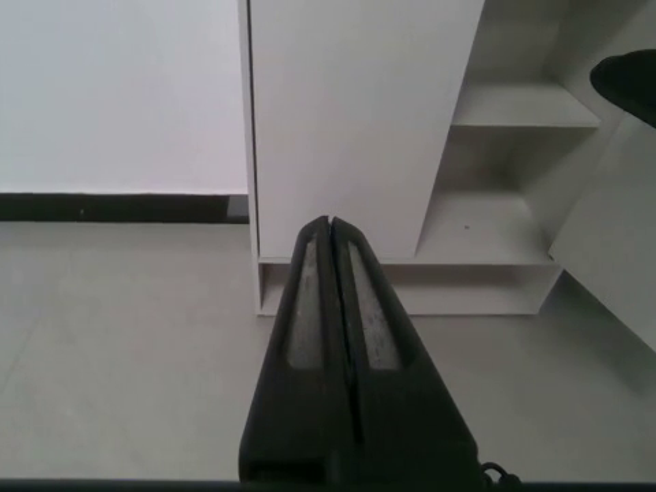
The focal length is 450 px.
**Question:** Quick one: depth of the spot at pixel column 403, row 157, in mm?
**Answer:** The depth of the spot at pixel column 403, row 157 is 482 mm.

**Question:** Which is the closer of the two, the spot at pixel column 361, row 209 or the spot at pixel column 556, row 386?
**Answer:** Depth-wise, of the spot at pixel column 361, row 209 and the spot at pixel column 556, row 386, the nearer is the spot at pixel column 361, row 209.

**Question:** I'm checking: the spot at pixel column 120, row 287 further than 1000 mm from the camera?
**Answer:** Nope.

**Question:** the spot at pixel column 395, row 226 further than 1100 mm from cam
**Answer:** Nope.

